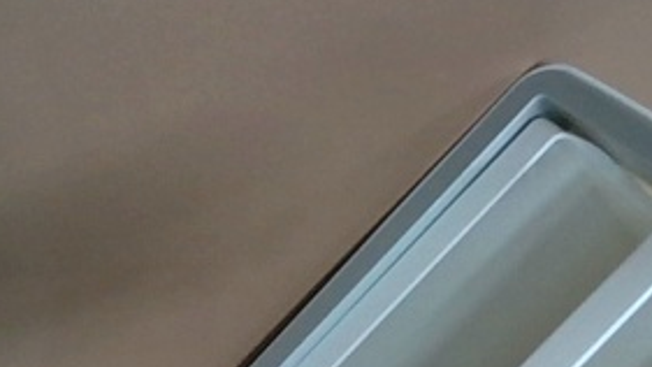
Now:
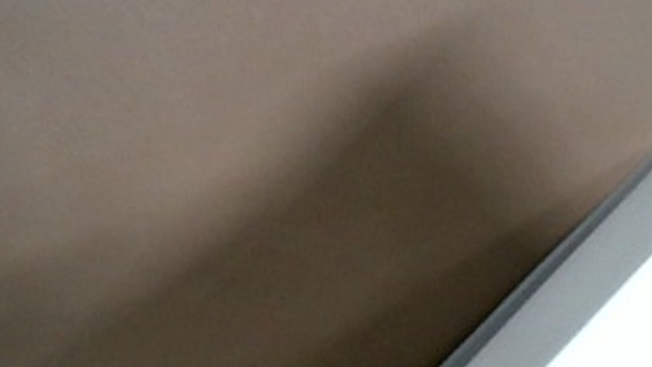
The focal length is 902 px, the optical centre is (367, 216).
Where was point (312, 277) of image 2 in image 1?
[178, 193]
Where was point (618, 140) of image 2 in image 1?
[478, 69]
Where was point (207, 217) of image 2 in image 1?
[65, 129]
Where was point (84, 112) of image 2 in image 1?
out of view
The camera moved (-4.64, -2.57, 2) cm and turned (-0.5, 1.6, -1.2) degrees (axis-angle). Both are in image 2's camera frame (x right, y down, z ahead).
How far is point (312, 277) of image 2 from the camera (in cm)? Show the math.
Match in image 1: (178, 193)
Lens distortion: small
Without the rotation = (178, 193) rotated by (0.5, -1.6, 1.2) degrees = (152, 181)
Shift in x = 152 - 312 = -160 px
Pixels from centre = 152 - 367 = -215 px
Depth = (focal length · move right - pixels from centre · move ahead) / shift = (902 · (-4.64) - (-215) · 2) / (-160) = (-4185.28 - (-430)) / (-160) = -3755.28 / (-160) = 23.5 cm
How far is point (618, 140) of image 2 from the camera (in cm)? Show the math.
Match in image 1: (478, 69)
Lens distortion: small
Without the rotation = (478, 69) rotated by (0.5, -1.6, 1.2) degrees = (456, 63)
Shift in x = 456 - 618 = -162 px
Pixels from centre = 456 - 367 = 89 px
Depth = (focal length · move right - pixels from centre · move ahead) / shift = (902 · (-4.64) - 89 · 2) / (-162) = (-4185.28 - 178) / (-162) = -4363.28 / (-162) = 26.9 cm
